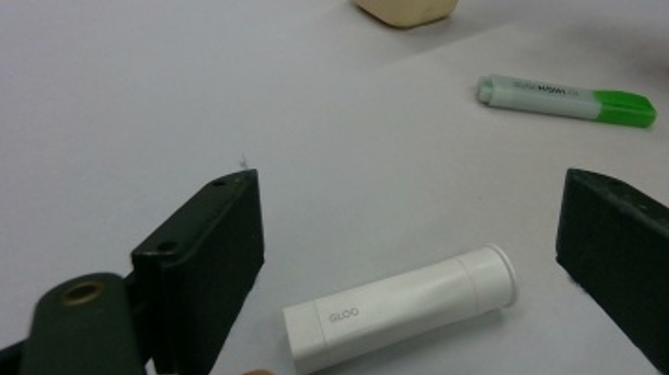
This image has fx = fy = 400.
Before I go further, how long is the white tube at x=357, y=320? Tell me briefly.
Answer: 8.5 cm.
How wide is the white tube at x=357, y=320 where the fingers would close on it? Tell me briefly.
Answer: 2.2 cm
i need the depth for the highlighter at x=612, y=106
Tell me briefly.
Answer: About 26.9 cm.
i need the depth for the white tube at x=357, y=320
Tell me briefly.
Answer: About 13.8 cm from the camera.
